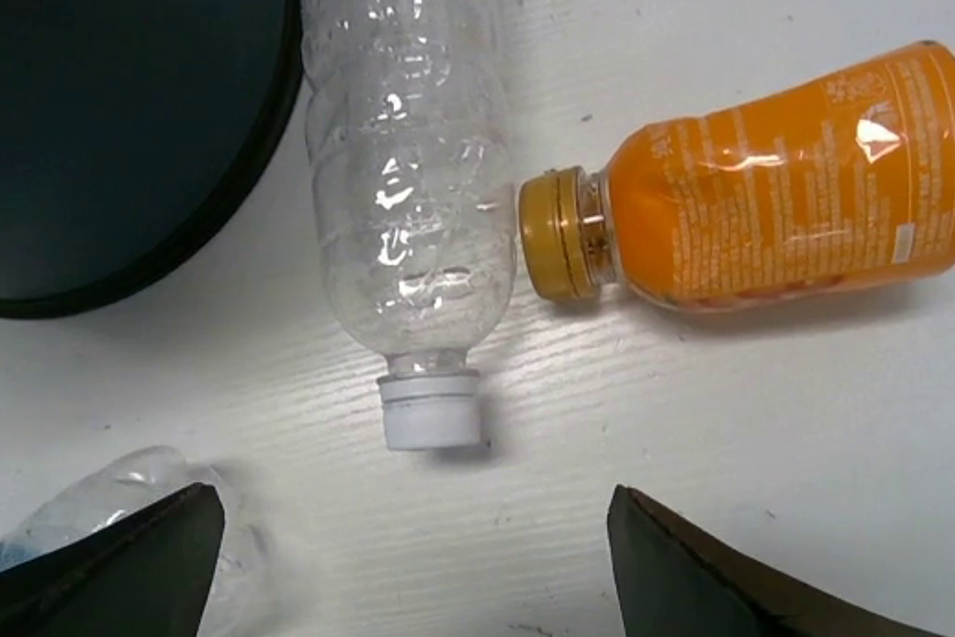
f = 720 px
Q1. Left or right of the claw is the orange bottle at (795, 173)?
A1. right

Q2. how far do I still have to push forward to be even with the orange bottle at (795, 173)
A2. about 0.084 metres

